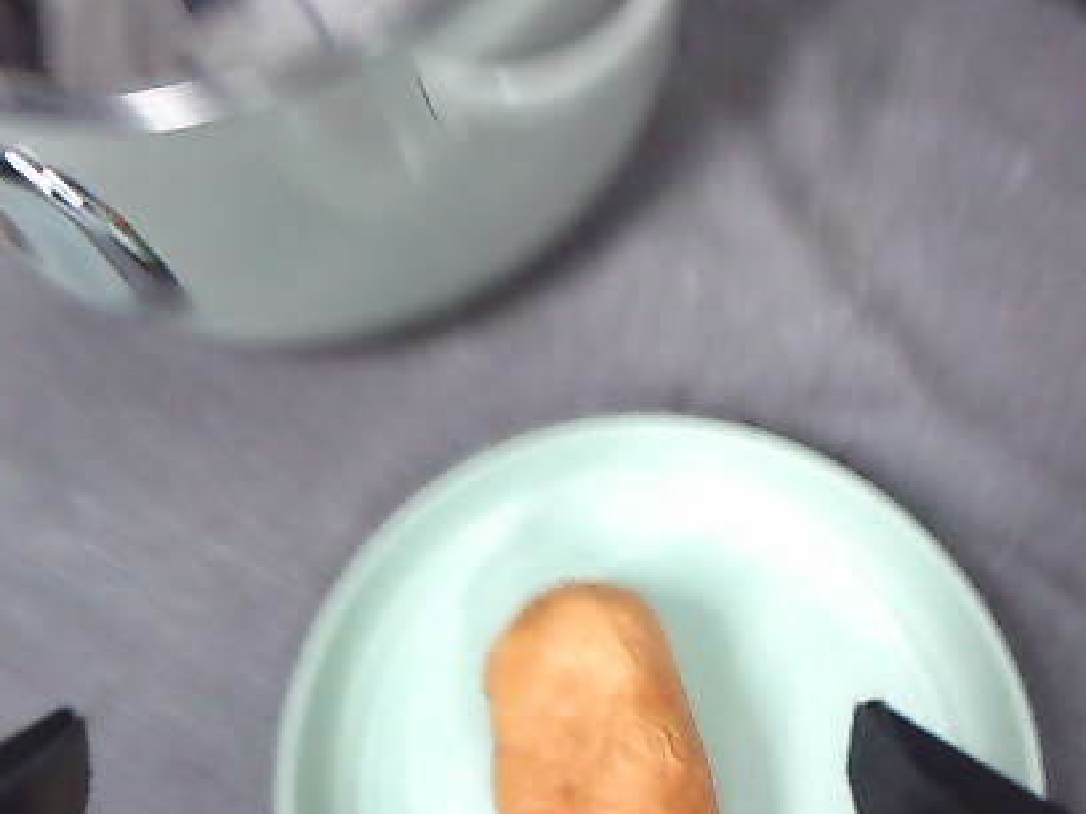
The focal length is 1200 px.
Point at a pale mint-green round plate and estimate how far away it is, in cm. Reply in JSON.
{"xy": [805, 599], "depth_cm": 34.1}
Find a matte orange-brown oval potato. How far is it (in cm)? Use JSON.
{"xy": [602, 780], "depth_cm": 29.0}
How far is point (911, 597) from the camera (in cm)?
32.8
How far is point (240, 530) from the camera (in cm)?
39.9
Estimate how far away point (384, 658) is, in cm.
35.7
